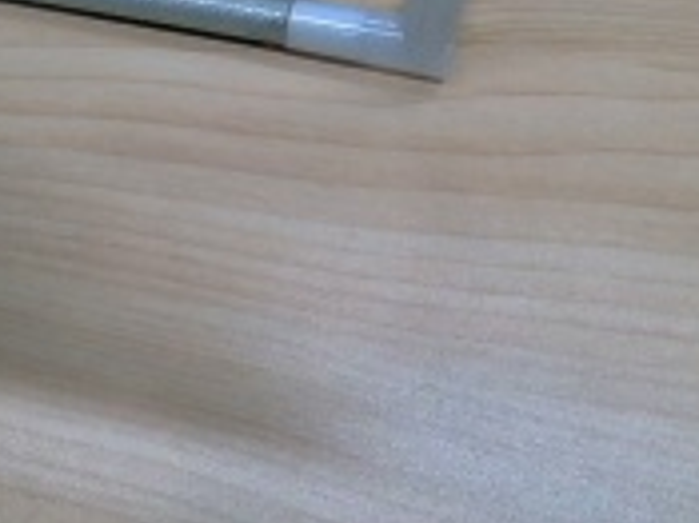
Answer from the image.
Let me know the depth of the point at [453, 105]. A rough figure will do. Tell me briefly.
Along the camera's viewing axis, the point at [453, 105] is 19 cm out.
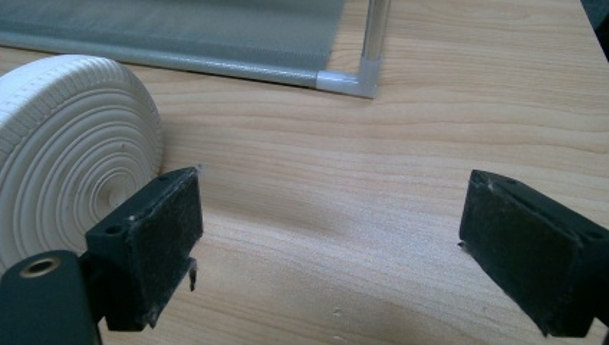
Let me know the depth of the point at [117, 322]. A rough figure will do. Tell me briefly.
Along the camera's viewing axis, the point at [117, 322] is 7 cm out.
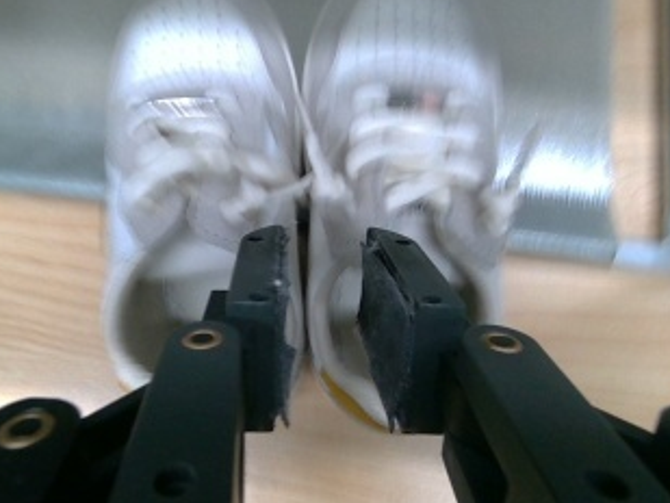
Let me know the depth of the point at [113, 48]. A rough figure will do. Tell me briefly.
Along the camera's viewing axis, the point at [113, 48] is 21 cm out.
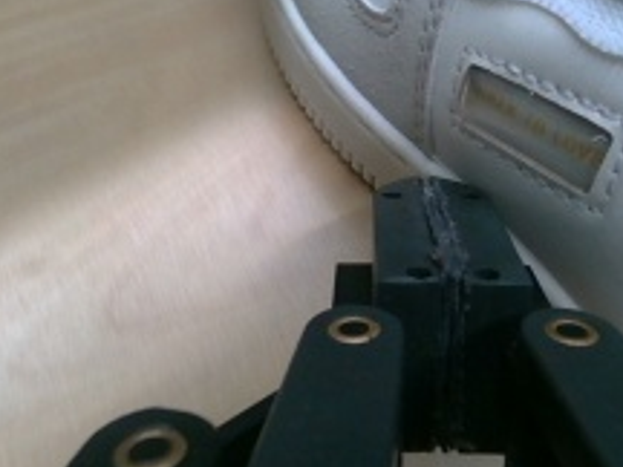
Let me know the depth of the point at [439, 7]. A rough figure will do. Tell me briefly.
Along the camera's viewing axis, the point at [439, 7] is 9 cm out.
